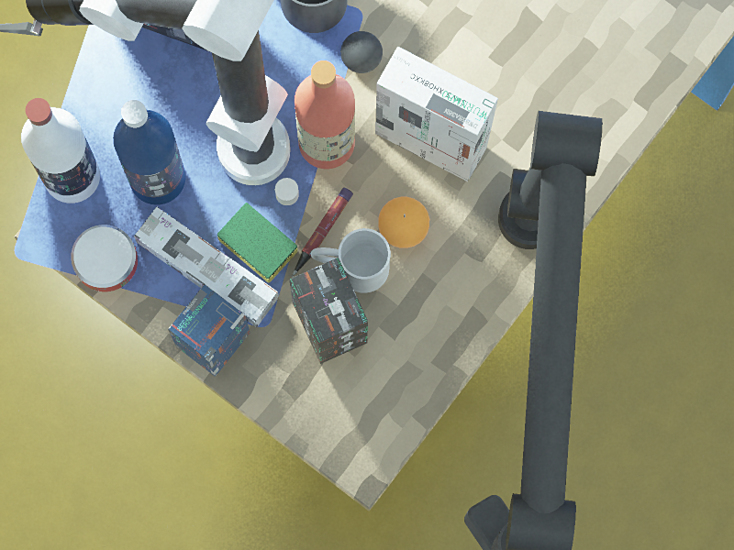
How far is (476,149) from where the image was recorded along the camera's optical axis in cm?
261.1

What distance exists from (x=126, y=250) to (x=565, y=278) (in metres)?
0.728

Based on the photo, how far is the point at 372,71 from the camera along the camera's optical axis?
2.769 m

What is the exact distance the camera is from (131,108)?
244.1 centimetres

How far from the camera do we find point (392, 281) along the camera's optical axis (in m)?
2.706

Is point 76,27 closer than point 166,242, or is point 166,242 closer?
point 166,242

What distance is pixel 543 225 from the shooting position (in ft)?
7.154

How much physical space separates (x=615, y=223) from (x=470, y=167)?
104.5 cm

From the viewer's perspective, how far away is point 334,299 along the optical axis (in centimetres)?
254.4

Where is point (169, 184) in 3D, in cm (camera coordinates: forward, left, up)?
(265.4, 25.7, 11.8)

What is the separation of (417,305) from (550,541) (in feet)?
1.871

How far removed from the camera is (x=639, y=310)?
3.628 m

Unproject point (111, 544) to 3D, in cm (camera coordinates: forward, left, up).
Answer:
(353.3, 44.2, -46.8)

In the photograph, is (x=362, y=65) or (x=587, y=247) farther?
(x=587, y=247)

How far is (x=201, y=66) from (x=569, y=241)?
2.560 feet

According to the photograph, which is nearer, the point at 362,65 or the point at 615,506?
the point at 362,65

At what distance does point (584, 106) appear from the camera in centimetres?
276.0

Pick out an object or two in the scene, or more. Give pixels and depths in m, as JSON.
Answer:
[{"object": "cap", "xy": [286, 192], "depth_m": 2.703}]
